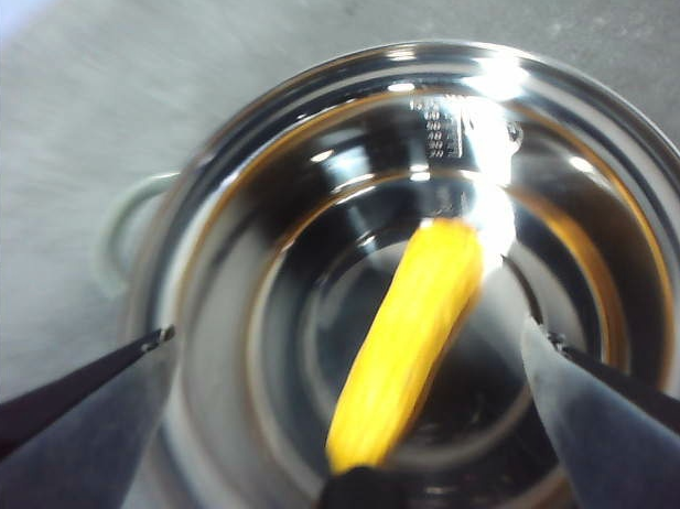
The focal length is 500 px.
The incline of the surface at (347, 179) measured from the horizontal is 69°.
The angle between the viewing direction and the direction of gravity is 27°.
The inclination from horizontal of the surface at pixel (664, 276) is 72°.
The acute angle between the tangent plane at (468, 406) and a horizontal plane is 2°.
